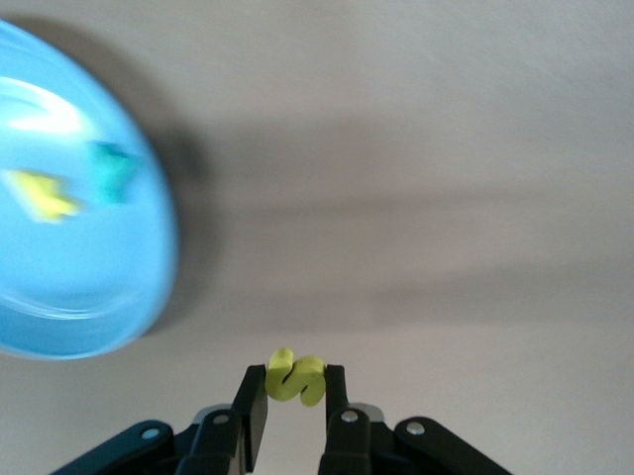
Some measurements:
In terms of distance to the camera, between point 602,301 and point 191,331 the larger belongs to point 191,331.
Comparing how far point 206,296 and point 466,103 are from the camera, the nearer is point 466,103.
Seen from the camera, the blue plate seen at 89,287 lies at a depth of 24.2 cm.
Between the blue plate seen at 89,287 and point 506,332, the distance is 25.7 cm.
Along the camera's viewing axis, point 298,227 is 21.5 cm out.
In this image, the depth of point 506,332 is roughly 22.2 cm.
